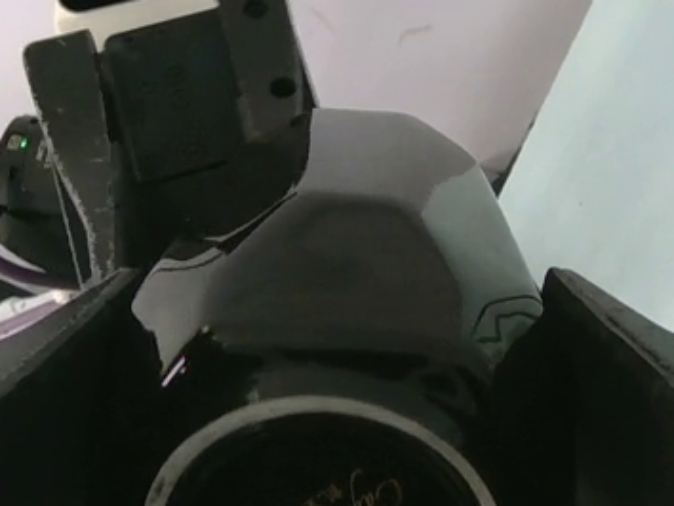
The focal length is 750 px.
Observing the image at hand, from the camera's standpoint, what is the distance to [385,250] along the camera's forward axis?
4.14 inches

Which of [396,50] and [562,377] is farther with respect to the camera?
[396,50]

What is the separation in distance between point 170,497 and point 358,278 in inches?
1.41

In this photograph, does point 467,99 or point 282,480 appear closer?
point 282,480

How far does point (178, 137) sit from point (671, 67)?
382mm

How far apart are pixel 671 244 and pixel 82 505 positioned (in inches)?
16.59

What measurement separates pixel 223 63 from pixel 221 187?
0.040m

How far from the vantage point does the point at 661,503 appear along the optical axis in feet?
0.291

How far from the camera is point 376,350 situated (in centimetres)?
9.1

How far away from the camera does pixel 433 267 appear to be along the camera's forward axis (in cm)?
10.3

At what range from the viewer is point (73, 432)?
105 mm

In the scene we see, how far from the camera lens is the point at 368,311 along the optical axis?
0.315 ft

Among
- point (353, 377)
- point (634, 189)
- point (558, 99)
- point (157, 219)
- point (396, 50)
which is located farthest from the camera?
point (396, 50)

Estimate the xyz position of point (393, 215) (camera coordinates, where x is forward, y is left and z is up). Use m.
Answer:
(0.110, -0.008, 0.006)

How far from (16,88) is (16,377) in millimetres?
697

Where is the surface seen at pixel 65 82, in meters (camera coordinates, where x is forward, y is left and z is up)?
(0.219, 0.081, 0.051)

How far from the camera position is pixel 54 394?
9.9 cm

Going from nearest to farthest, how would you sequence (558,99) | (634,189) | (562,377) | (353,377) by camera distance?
(353,377), (562,377), (634,189), (558,99)

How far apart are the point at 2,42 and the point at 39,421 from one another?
684 millimetres

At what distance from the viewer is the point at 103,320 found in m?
0.117

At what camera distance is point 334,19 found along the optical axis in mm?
684

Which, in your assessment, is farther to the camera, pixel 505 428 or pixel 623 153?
pixel 623 153

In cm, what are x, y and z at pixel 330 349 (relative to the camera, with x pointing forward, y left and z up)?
(9.1, 0.1, -1.1)
